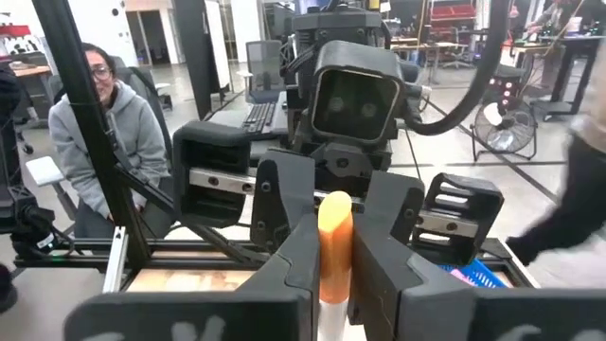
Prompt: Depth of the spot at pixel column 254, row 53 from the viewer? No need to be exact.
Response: Its depth is about 340 cm.

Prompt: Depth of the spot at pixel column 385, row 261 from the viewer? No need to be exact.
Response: Its depth is about 7 cm.

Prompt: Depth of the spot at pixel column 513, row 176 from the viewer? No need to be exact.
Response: Its depth is about 264 cm.

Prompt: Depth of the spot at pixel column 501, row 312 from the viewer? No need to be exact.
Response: Its depth is about 4 cm.

